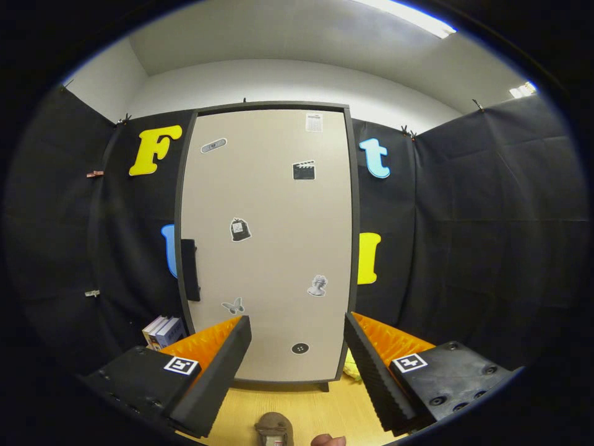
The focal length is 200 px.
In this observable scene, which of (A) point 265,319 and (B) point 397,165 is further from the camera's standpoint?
(B) point 397,165

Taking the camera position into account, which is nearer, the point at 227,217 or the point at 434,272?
the point at 227,217

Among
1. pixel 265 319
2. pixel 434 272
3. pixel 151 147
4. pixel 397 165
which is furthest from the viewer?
pixel 397 165

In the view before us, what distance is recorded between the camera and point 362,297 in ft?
3.32

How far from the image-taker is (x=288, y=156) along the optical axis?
15.33 inches

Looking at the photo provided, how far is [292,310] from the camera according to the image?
37.8 cm

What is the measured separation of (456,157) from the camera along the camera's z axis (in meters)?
0.78

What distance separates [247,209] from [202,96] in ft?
3.89

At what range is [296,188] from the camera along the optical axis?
0.39 meters

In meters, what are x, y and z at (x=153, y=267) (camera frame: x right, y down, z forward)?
(-0.684, 0.237, 0.772)

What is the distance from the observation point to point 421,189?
1083 millimetres

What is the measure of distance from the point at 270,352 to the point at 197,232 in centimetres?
34.5

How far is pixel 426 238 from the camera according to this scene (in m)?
1.02

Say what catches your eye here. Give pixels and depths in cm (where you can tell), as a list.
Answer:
- ceiling light (411, 19)
- butterfly (234, 306): 37.0 cm
- black cloth wall (485, 236)
- shoe cabinet (268, 247): 37.9 cm
- bust (317, 286): 38.3 cm
- clapperboard (303, 170): 39.0 cm

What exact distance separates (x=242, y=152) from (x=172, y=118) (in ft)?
2.91

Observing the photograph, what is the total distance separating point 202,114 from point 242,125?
0.415 ft

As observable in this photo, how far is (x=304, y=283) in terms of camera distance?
1.251 feet

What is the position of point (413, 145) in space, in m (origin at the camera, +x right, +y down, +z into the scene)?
(0.785, -0.616, 1.126)
